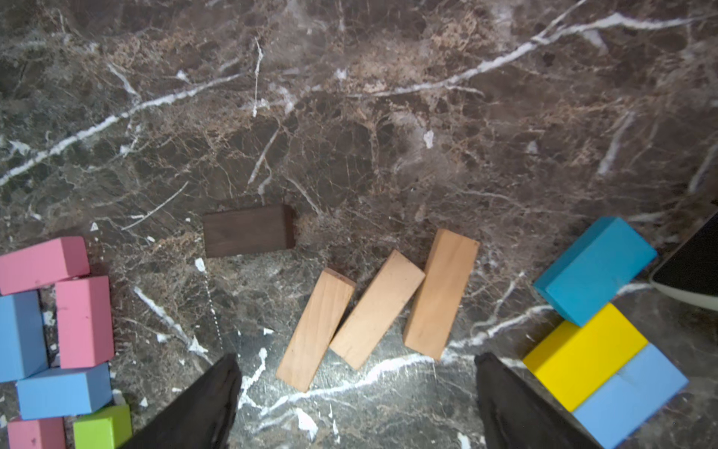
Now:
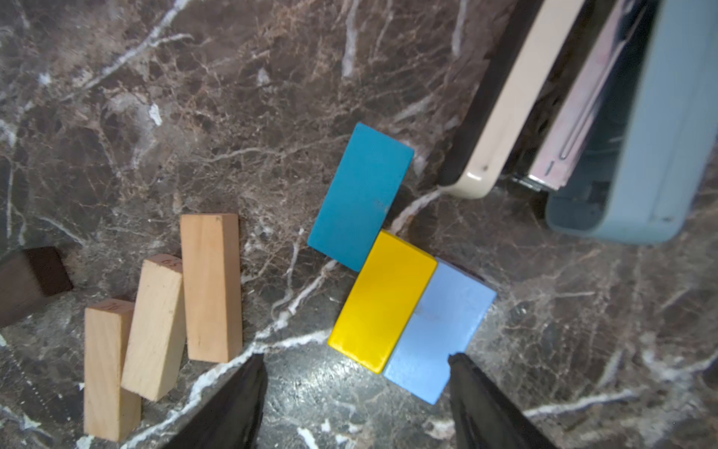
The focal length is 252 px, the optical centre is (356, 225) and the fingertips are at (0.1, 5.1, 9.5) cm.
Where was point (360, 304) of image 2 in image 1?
[574, 351]
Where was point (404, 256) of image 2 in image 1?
[623, 327]
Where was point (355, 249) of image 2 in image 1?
[584, 309]
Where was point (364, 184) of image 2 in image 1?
[610, 264]
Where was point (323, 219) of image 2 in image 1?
[567, 277]
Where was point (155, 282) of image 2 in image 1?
[399, 273]
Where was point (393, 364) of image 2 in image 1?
[585, 408]
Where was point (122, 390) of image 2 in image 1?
[328, 350]
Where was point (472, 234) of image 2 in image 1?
[662, 326]
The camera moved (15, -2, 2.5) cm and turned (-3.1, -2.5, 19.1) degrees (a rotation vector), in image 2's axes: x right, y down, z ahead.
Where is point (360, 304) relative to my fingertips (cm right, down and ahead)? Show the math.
In image 1: (574, 351)
Lens distortion: small
Without the rotation = (574, 351) rotated by (3.1, 2.5, -19.1) degrees = (618, 258)
Shift in x = 618 - 360 = 258 px
Pixels from centre = 618 - 356 = 262 px
Depth = (focal length × move right - pixels from centre × move ahead) / shift = (252 × 15 - 262 × 2.5) / 258 = (3780 - 655) / 258 = 3125 / 258 = 12.1 cm
Right of the camera ≈ 0.2 cm
Down from the camera ≈ 3.6 cm
Offset = (right, down, depth) - fingertips = (0.2, 3.6, 12.1) - (0.1, 5.1, 9.5) = (0.1, -1.5, 2.6) cm
Is that point where the fingertips would close? no
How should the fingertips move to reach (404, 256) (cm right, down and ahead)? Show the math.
In image 1: (623, 327)
Lens distortion: small
Without the rotation = (623, 327) rotated by (3.1, 2.5, -19.1) degrees = (662, 219)
Shift in x = 662 - 404 = 258 px
Pixels from centre = 662 - 356 = 306 px
Depth = (focal length × move right - pixels from centre × move ahead) / shift = (252 × 15 - 306 × 2.5) / 258 = (3780 - 765) / 258 = 3015 / 258 = 11.7 cm
Right of the camera = (x - centre x) × depth / focal length = (404 - 356) × 11.7 / 252 = 2.2 cm
Down from the camera = (y - centre y) × depth / focal length = (256 - 225) × 11.7 / 252 = 1.4 cm
Offset = (right, down, depth) - fingertips = (2.2, 1.4, 11.7) - (0.1, 5.1, 9.5) = (2.1, -3.7, 2.2) cm
Is that point where the fingertips would close? no
